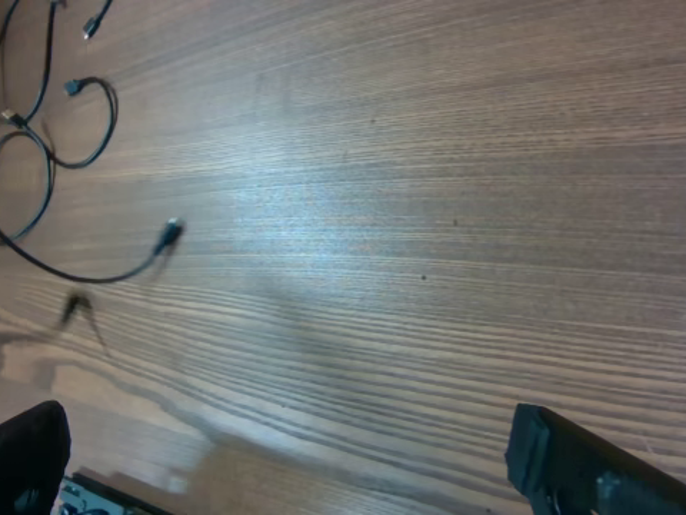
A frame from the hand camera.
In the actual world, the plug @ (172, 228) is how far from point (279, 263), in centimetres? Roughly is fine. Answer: about 15 cm
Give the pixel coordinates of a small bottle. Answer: small bottle not visible
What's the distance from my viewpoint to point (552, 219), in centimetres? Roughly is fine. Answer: about 34 cm
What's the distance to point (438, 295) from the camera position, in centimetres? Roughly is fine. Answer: about 37 cm
